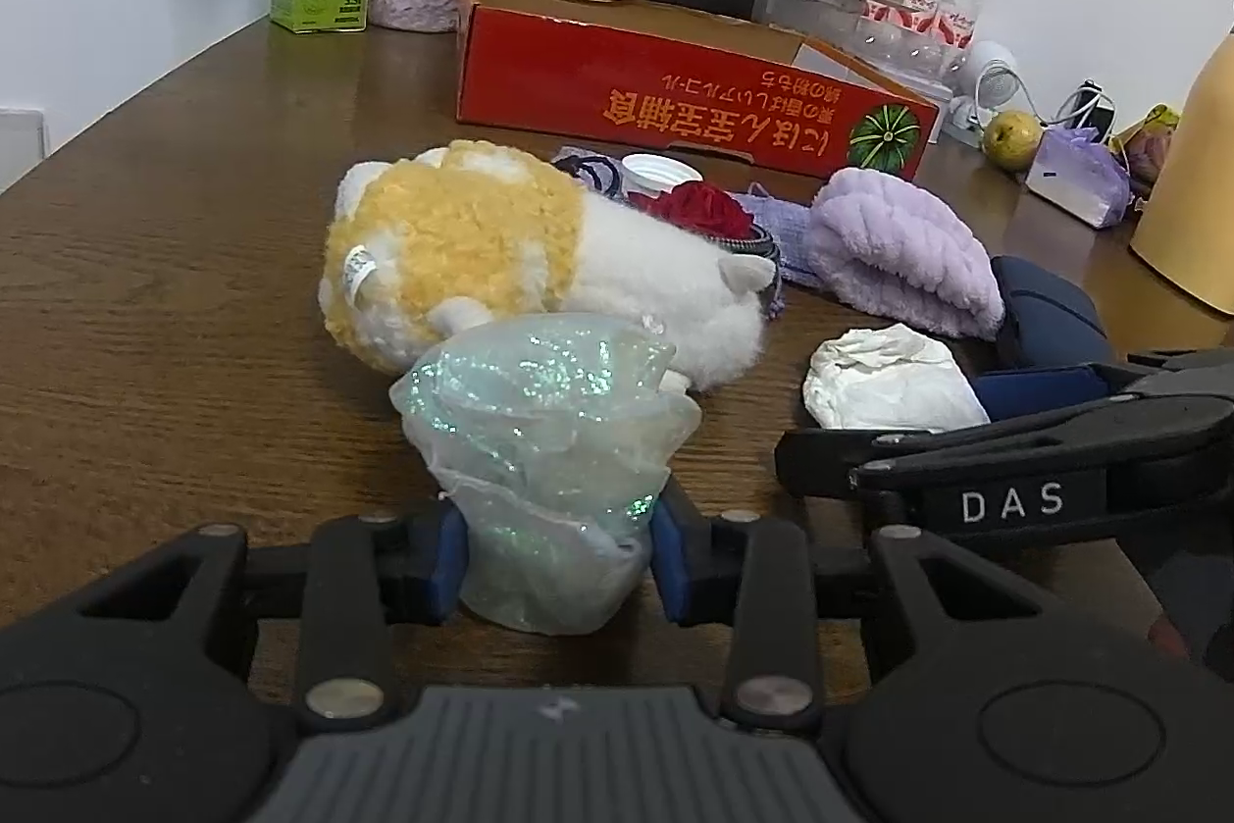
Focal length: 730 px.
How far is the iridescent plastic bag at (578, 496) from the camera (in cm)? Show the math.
Actual size ≈ 5.7 cm
Endpoints: (514, 318), (618, 608)
Size in the image = √((618 - 514)² + (608 - 318)²) = 308 px
Distance = focal length · actual size / size in the image = 730 · 5.7 / 308 = 13.5 cm
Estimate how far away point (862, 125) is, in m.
0.458
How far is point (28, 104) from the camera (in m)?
0.747
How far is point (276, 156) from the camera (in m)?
0.346
